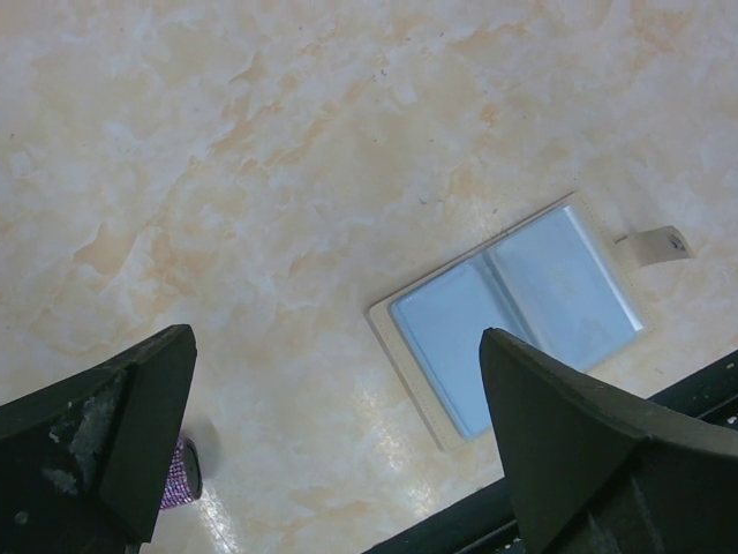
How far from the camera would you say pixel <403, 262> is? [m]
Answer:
Approx. 0.320m.
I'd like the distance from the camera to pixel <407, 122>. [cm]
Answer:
Approx. 32.4cm.
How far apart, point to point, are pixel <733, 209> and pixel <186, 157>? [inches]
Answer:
Approx. 14.0in.
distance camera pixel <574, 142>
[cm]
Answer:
Approx. 33.2cm.
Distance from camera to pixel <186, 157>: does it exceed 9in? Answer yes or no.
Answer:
Yes.
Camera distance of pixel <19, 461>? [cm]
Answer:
Approx. 6.5cm.
